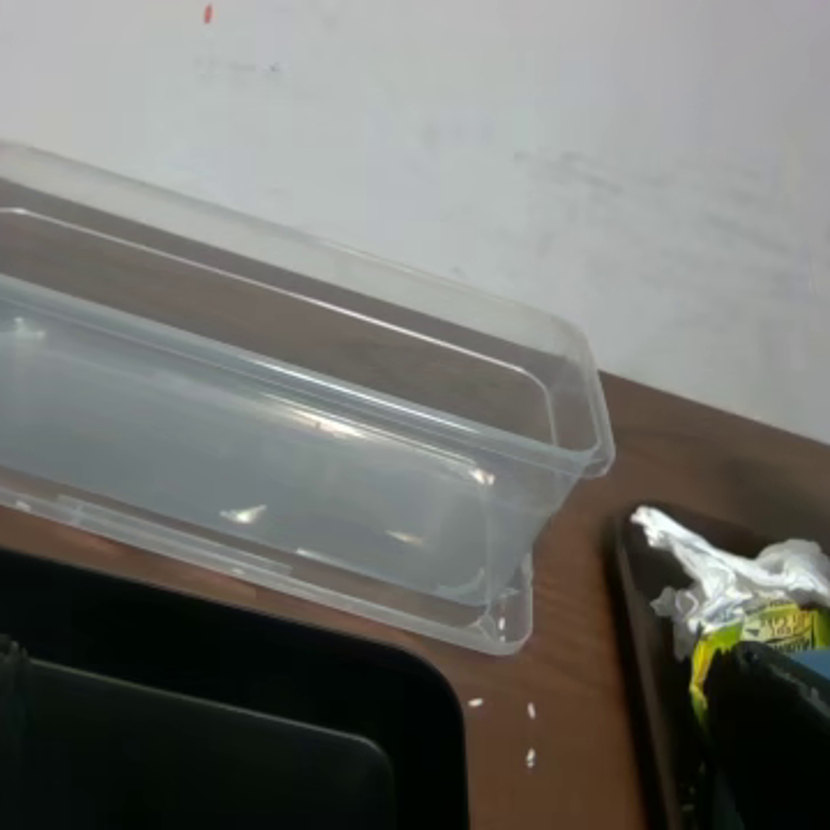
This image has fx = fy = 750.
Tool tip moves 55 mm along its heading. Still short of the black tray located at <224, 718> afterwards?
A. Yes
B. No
A

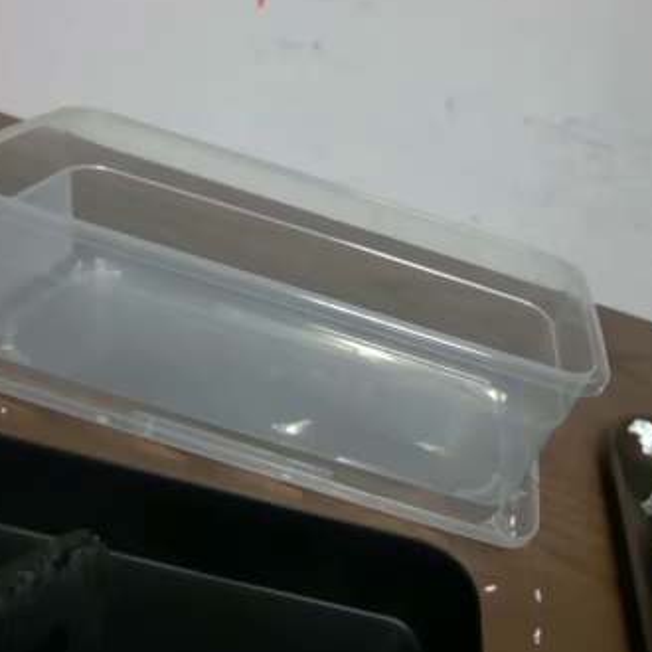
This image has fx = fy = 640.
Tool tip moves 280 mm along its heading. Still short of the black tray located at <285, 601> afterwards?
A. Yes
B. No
B

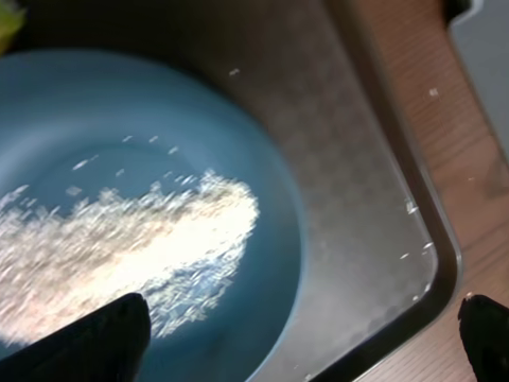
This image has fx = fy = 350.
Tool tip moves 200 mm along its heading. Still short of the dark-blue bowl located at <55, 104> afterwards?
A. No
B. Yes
A

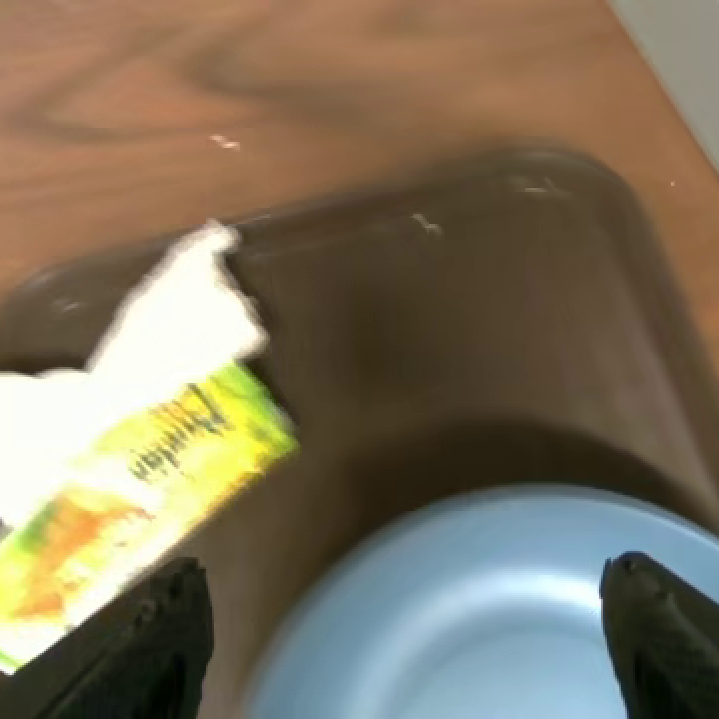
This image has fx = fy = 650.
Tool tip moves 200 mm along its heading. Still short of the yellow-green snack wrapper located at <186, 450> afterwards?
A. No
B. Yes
A

